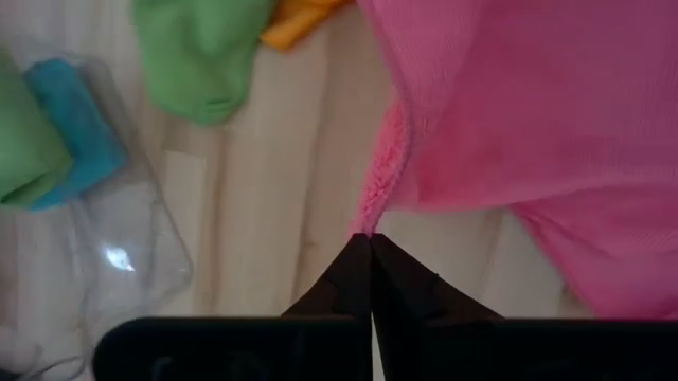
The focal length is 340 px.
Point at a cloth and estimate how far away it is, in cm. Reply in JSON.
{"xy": [53, 78], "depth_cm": 27.6}
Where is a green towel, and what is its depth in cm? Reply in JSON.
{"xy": [36, 162], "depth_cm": 24.3}
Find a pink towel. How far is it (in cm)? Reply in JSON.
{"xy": [531, 127], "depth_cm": 20.6}
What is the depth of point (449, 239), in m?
0.234
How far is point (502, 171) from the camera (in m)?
0.212
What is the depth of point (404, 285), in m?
0.071
